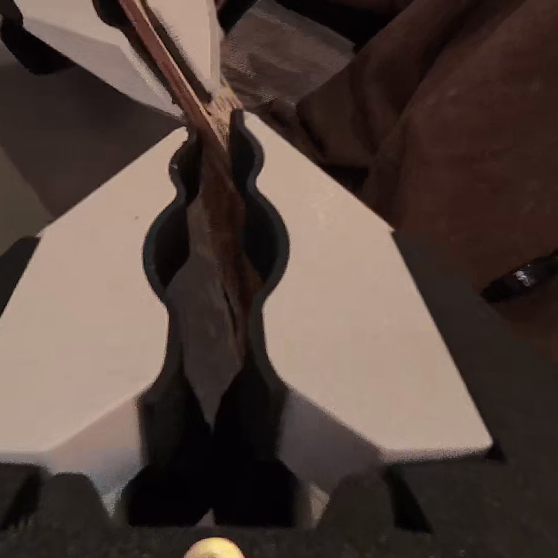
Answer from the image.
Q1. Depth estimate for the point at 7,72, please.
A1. Depth: 22.0 cm.

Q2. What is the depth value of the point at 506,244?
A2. Roughly 29.2 cm.

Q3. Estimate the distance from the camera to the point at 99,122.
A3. It's roughly 24.2 cm from the lens.

